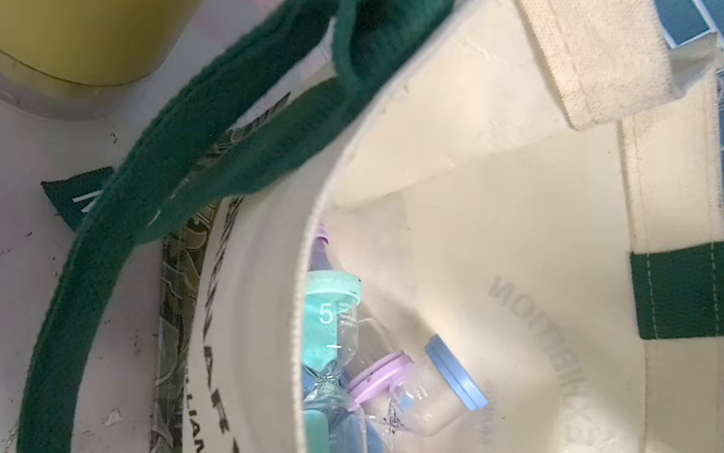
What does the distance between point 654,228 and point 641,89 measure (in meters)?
0.060

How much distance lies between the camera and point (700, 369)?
0.216m

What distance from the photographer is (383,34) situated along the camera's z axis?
0.304ft

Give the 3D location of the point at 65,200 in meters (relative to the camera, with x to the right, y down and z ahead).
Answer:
(-0.147, -0.011, 0.242)

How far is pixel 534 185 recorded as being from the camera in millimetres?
229

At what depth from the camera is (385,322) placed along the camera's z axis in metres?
0.297

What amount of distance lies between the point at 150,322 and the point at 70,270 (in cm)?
16.3

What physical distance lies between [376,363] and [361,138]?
0.208 metres

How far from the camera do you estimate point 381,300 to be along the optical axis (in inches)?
11.69

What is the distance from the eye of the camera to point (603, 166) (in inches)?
8.22

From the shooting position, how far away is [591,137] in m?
0.204

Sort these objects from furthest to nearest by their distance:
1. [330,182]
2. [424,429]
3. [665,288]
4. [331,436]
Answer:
[424,429] → [331,436] → [665,288] → [330,182]

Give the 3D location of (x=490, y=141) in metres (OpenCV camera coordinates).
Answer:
(0.050, -0.029, 0.204)

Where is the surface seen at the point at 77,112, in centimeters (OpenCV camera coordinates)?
(-14.8, -5.3, 26.2)

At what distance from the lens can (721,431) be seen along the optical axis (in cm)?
21.2

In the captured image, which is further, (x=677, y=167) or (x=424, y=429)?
(x=424, y=429)

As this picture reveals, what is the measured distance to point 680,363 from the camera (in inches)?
8.67

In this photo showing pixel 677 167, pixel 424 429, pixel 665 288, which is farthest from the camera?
pixel 424 429

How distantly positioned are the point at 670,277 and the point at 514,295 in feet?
0.226

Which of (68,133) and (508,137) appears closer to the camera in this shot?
(508,137)

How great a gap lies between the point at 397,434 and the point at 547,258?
12.7 cm

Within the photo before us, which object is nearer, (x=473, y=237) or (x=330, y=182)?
(x=330, y=182)
